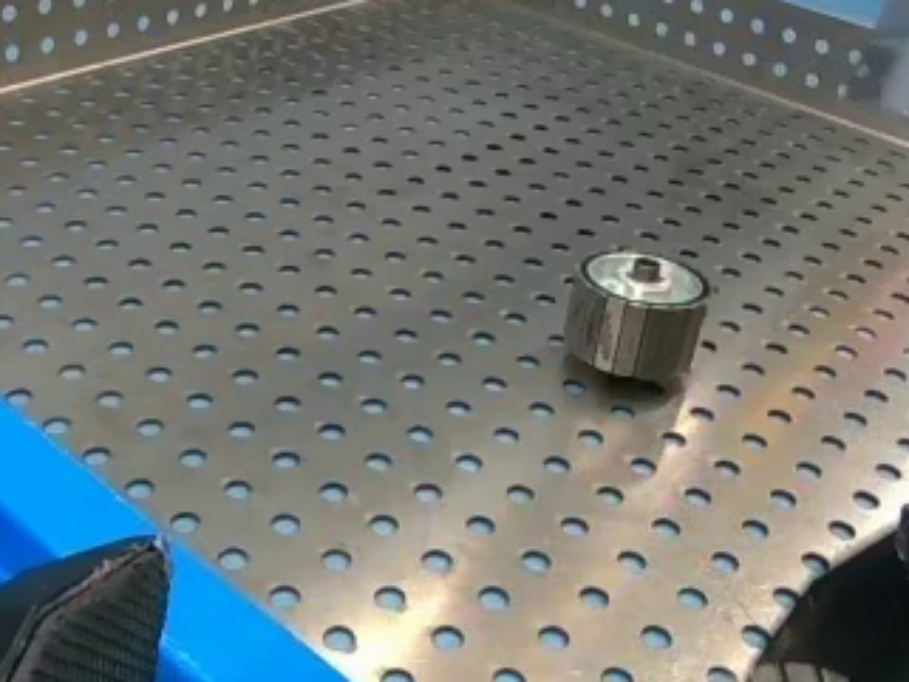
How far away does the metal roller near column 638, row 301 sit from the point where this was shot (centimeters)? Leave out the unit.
29.5
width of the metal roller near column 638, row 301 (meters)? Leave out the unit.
0.036
